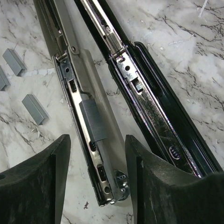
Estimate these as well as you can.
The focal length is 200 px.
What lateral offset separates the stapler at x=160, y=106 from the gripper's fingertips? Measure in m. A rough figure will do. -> About 0.04 metres to the right, I think.
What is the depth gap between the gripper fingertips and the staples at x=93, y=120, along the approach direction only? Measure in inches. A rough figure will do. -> Approx. 1 inch.
